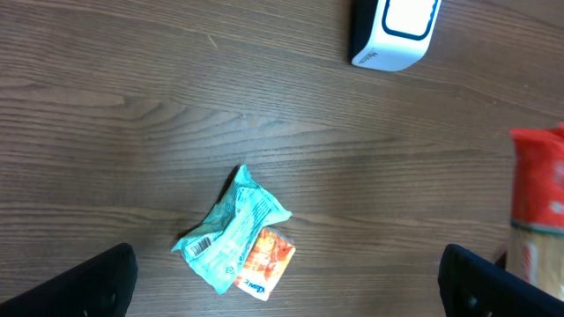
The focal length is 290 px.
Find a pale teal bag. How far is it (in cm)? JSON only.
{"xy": [216, 246], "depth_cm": 32.0}
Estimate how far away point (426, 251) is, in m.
0.45
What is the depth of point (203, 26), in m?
0.34
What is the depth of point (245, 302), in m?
0.36
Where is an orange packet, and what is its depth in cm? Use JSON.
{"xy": [273, 251], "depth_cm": 34.1}
